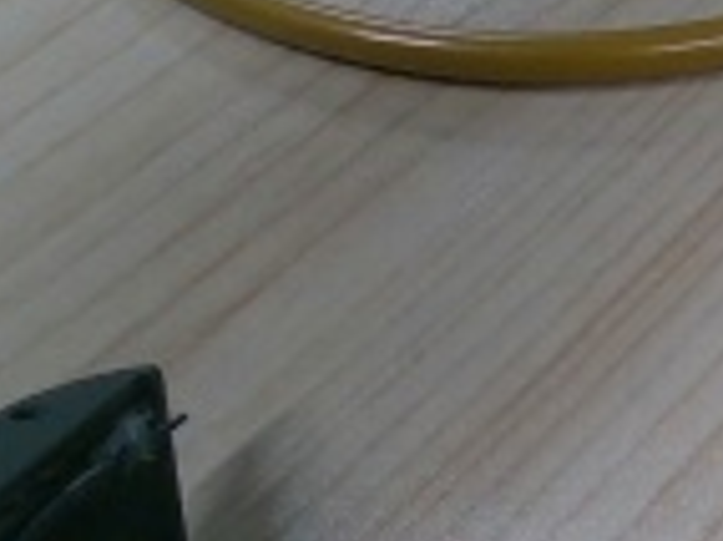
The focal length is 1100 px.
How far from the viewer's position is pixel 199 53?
134 millimetres

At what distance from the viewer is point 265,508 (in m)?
0.103

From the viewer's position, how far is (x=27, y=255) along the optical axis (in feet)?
0.405

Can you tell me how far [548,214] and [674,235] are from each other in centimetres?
1.3

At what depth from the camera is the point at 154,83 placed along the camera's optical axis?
13.2 centimetres

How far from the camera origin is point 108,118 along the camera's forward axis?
0.430ft

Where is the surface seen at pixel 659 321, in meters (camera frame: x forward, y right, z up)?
(0.104, 0.029, -0.005)

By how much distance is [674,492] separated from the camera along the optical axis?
0.095m

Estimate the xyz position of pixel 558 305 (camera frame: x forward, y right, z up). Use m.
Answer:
(0.108, 0.020, -0.003)

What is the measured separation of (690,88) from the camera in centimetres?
11.8

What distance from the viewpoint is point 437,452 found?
0.103 meters

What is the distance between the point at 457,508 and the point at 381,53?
0.052 metres

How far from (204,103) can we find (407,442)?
1.88 inches

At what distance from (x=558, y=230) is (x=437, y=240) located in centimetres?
1.2

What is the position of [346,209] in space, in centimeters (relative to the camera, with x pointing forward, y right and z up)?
(11.9, -0.1, 0.6)

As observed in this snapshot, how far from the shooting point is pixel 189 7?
137mm

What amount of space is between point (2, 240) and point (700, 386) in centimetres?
7.4

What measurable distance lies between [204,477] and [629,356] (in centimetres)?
4.1
